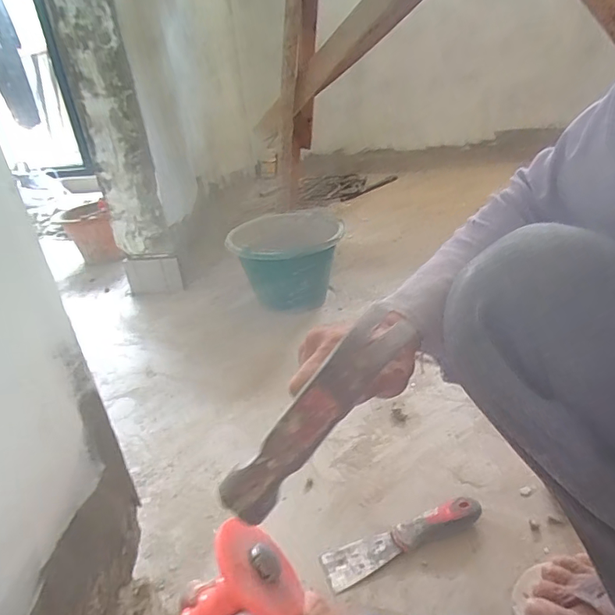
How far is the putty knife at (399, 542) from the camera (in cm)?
55.1
